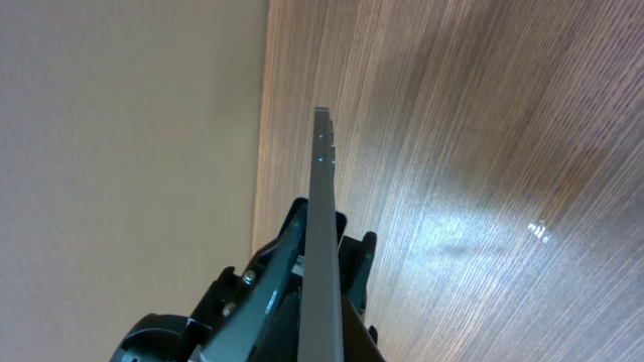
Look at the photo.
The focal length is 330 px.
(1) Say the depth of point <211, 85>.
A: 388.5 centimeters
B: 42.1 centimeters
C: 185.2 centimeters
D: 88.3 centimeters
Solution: B
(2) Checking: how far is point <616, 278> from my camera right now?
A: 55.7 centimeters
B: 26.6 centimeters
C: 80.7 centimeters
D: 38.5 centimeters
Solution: B
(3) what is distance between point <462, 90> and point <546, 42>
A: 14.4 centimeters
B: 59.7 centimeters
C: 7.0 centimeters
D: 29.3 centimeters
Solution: C
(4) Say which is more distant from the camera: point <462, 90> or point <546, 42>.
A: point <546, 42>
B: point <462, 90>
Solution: B
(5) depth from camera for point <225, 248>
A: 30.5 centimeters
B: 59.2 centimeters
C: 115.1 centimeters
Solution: B
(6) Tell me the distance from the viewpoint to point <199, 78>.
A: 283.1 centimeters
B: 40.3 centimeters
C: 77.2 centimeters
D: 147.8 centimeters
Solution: B
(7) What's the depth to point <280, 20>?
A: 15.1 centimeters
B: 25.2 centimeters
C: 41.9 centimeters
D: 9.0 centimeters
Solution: C
